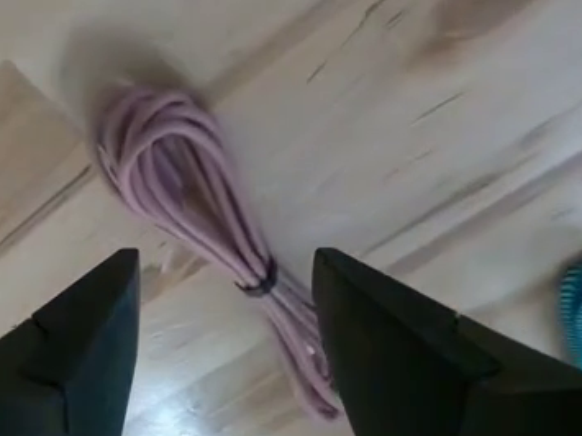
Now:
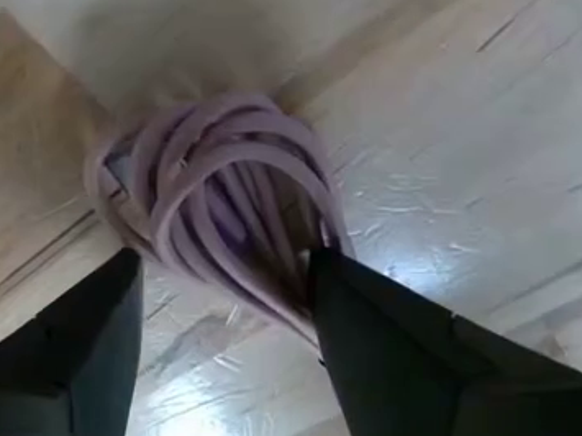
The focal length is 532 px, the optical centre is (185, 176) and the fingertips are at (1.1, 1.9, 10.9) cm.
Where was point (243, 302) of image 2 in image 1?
[185, 240]
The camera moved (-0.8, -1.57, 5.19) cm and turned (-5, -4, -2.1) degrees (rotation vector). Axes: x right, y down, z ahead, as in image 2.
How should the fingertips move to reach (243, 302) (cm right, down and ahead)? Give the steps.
Match in image 1: (185, 240)
Lens distortion: small
Corrected for the turn = (185, 240) rotated by (5, 4, 2.1) degrees = (221, 194)
Disparity in y = 194 − 302 = -108 px
Pixels from centre = 194 − 176 = 18 px
Depth = (focal length × move down − pixels from centre × move ahead) / disparity = (532 × (-1.57) − 18 × 5.19) / (-108) = (-835.24 − 93.42) / (-108) = -928.66 / (-108) = 8.6 cm
Right of the camera = (x − centre x) × depth / focal length = (243 − 185) × 8.6 / 532 = 0.9 cm
Down from the camera = (y − centre y) × depth / focal length = (302 − 176) × 8.6 / 532 = 2.0 cm
Offset = (right, down, depth) − fingertips = (0.9, 2.0, 8.6) − (1.1, 1.9, 10.9) = (-0.2, 0.1, -2.3) cm
Would closing now pinch that exact spot? yes
